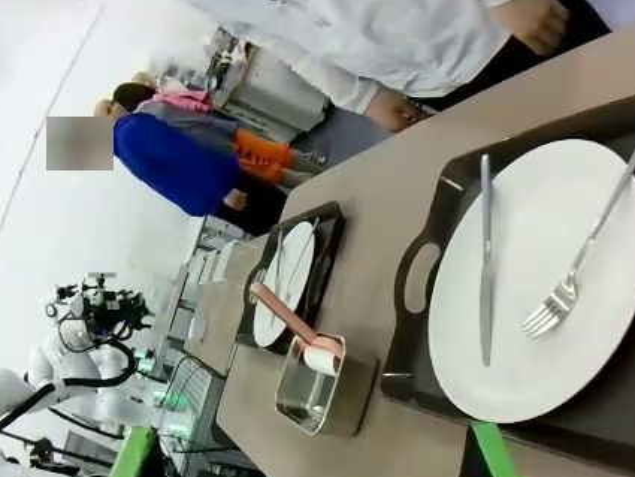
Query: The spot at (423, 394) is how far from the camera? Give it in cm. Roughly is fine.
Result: 54 centimetres
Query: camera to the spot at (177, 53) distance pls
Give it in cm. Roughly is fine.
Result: 481 centimetres
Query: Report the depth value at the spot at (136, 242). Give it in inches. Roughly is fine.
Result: 182 inches
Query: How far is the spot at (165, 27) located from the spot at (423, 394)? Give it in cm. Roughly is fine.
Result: 500 centimetres
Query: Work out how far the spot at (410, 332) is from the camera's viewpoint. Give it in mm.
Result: 592 millimetres
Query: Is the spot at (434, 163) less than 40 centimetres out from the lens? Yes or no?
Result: no
